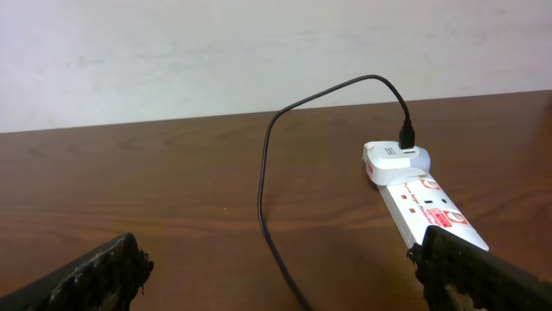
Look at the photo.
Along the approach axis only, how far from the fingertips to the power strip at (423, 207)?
7.0 in

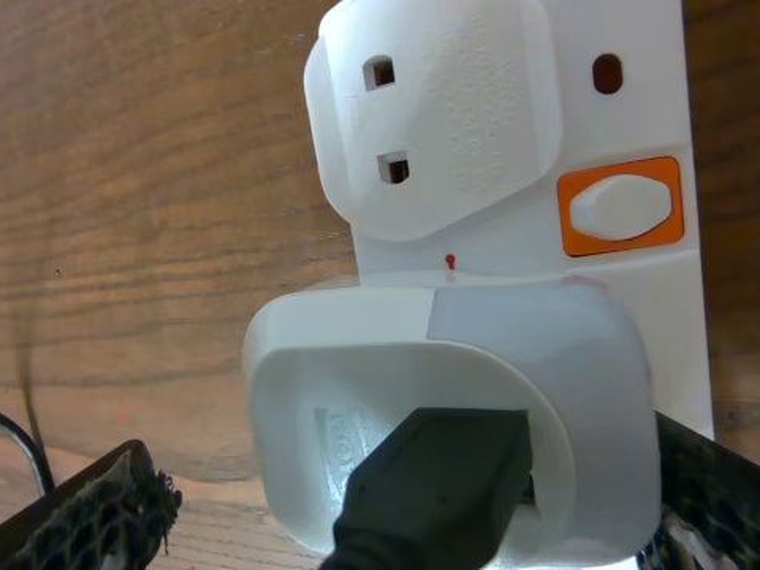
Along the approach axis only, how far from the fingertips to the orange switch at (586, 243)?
0.7 in

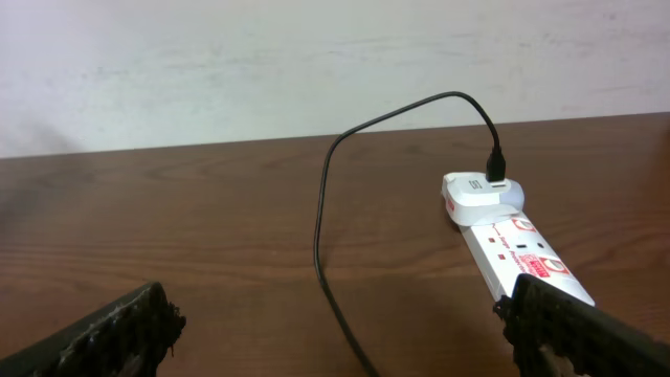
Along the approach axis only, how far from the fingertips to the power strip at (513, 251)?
7.0 in

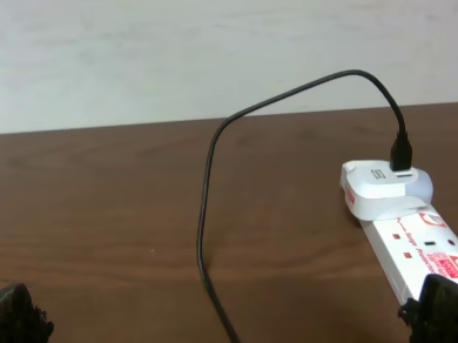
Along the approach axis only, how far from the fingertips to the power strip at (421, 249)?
7.0 in

